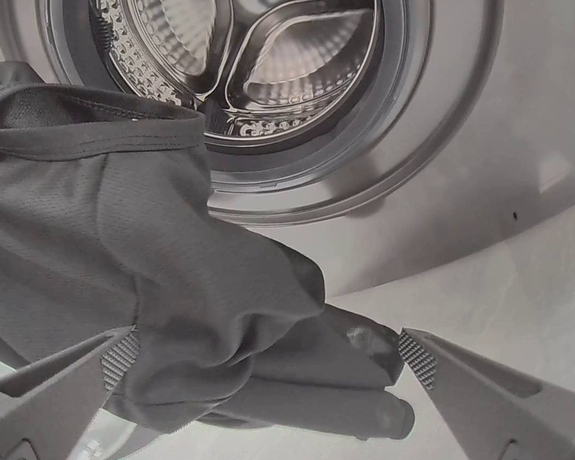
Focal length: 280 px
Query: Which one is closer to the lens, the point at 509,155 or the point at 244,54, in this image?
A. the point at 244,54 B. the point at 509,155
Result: B
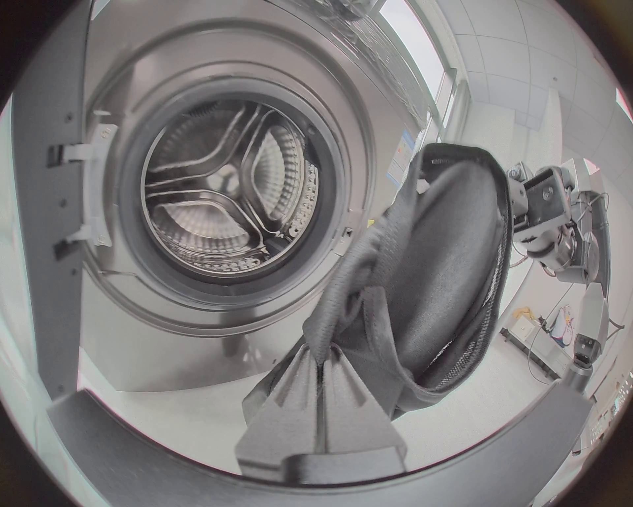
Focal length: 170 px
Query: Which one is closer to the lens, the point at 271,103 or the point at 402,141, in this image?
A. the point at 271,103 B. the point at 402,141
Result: A
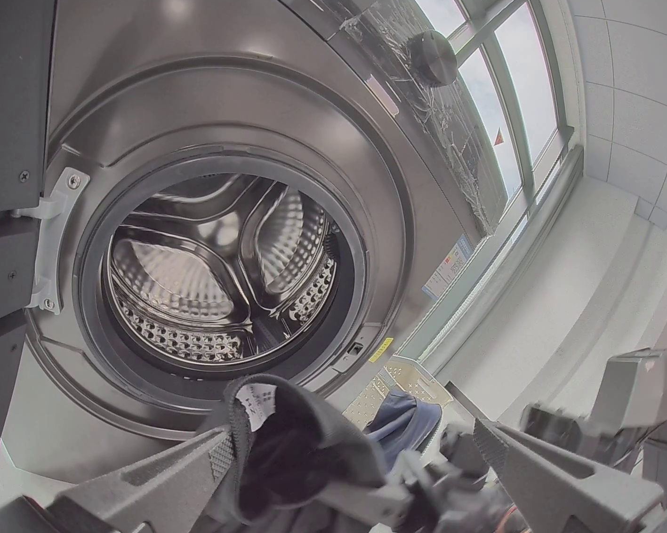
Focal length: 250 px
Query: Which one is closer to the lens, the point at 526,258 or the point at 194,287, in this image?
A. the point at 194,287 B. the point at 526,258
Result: A
